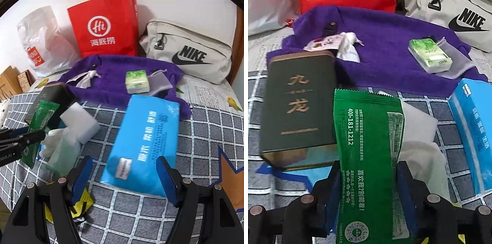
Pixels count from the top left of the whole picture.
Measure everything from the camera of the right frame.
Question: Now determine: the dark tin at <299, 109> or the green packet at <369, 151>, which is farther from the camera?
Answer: The dark tin.

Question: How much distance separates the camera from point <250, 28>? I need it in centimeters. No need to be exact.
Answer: ~25 centimeters.

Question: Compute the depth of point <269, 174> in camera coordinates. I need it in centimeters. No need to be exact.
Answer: ~16 centimeters.

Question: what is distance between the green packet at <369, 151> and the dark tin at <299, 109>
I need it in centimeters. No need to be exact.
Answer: ~7 centimeters.

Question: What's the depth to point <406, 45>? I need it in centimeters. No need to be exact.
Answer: ~32 centimeters.

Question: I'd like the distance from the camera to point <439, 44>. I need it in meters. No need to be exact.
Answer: ~0.32 meters.

